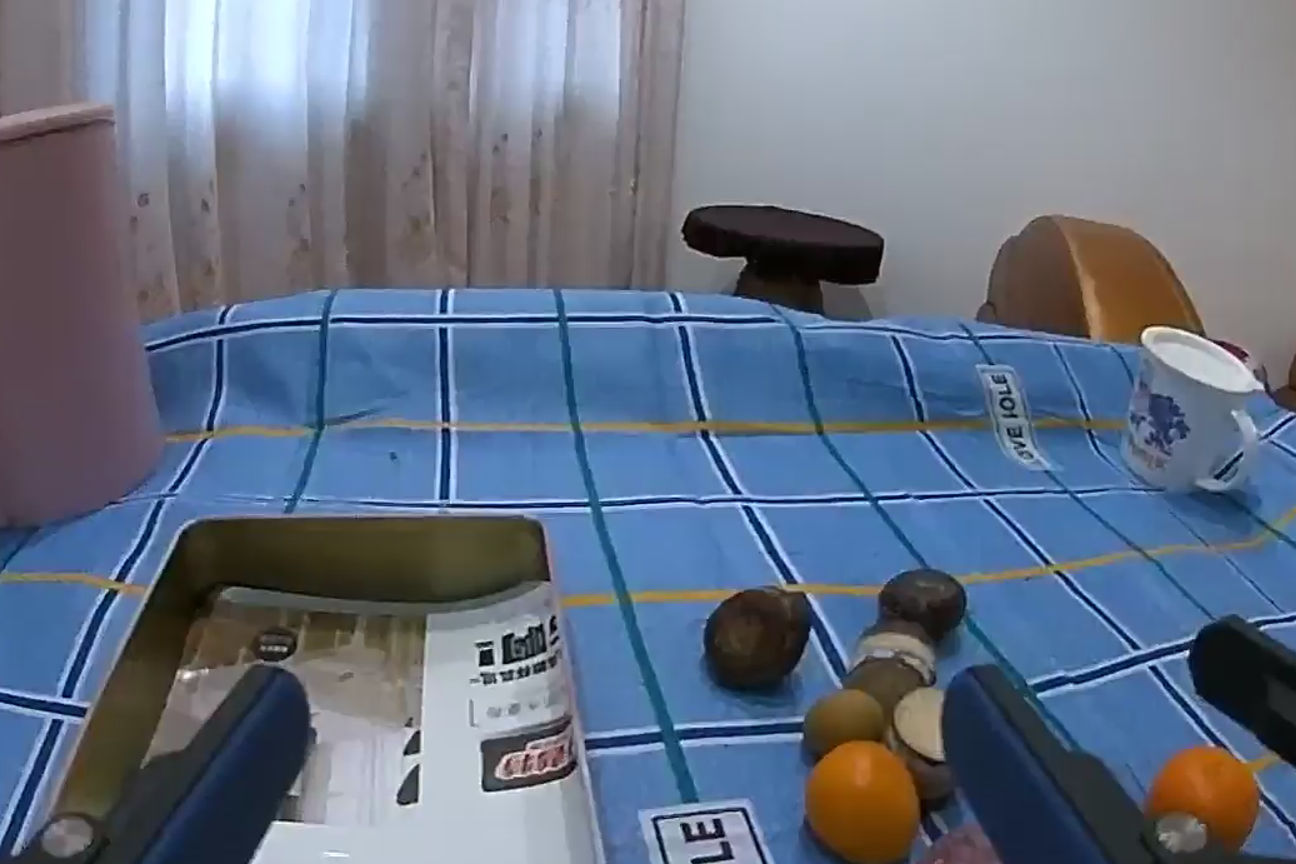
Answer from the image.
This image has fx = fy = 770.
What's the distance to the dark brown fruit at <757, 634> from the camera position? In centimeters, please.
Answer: 27.8 cm
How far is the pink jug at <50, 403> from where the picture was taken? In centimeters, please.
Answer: 31.5 cm
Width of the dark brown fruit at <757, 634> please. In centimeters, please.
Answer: 3.9 cm
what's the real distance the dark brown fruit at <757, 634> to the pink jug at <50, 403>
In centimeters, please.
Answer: 36.1 cm
